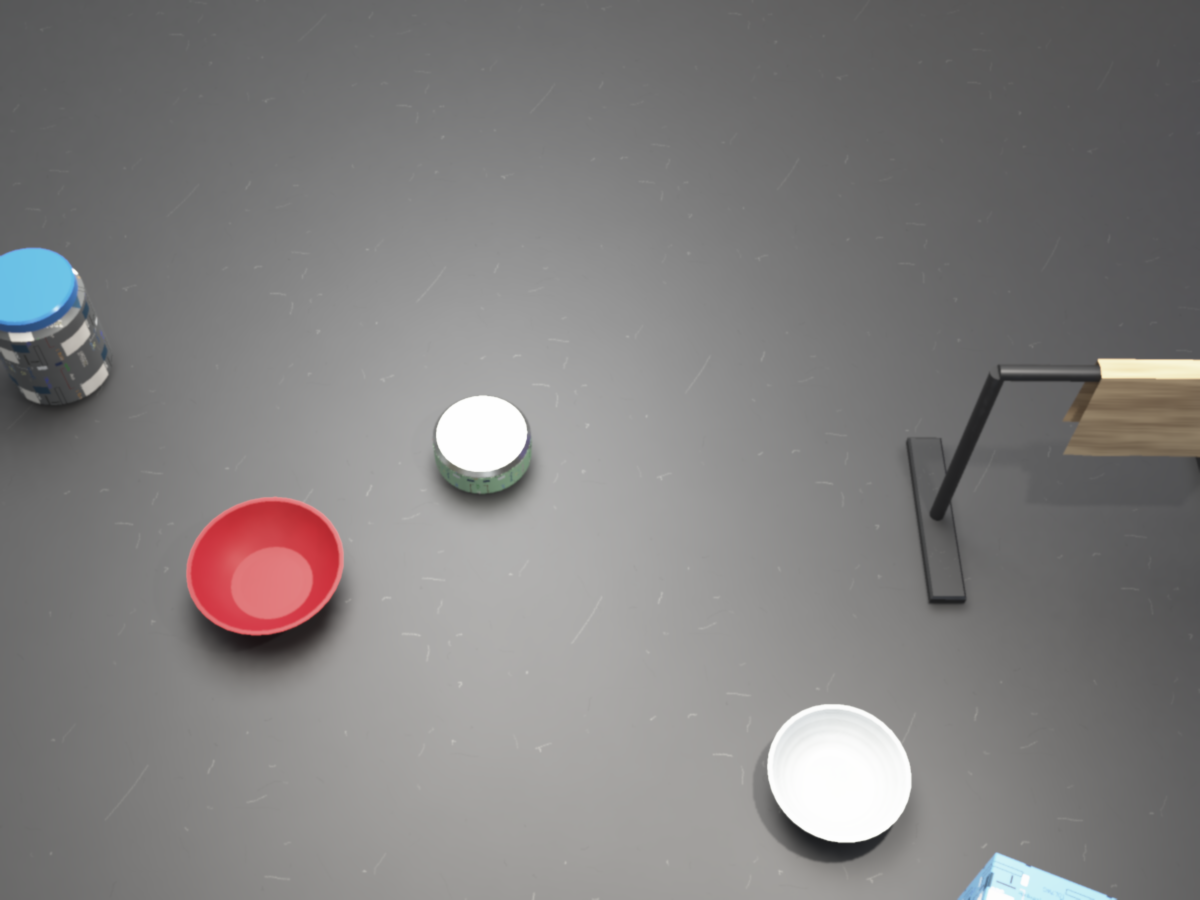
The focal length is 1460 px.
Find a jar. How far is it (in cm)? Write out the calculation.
Pixel: (49, 329)
Opposite edges: (12, 252), (75, 400)
Span in pixels = sqrt((75 - 12)**2 + (400 - 252)**2) = 161 px
Actual span ~ 13.9 cm
Distance from the camera = focal length * actual span / span in pixels = 1460 * 13.9 / 161 = 126.0 cm
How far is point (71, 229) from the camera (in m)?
1.42
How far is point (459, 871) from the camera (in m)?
1.09
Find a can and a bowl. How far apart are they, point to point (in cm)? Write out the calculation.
Can: pixel (482, 444), depth ~ 125.5 cm
Bowl: pixel (265, 566), depth ~ 122.2 cm
Difference in the image plane ~ 20.6 cm
Depth difference = 125.5 - 122.2 = 3.3 cm
Distance = sqrt(difference in the image plane**2 + depth difference**2) = sqrt(20.6**2 + 3.3**2) = 20.9 cm
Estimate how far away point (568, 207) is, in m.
1.45
